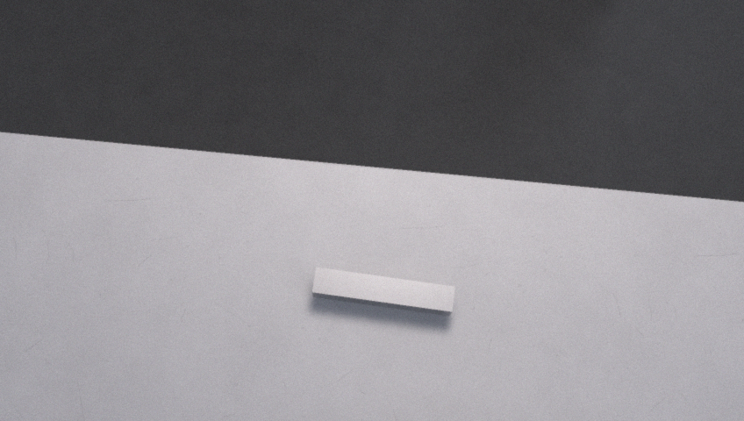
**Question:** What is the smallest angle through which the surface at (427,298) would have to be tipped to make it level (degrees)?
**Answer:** 0 degrees.

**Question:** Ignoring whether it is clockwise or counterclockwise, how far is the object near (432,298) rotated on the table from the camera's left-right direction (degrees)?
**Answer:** 8 degrees.

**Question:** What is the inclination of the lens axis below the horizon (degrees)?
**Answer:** 72 degrees.

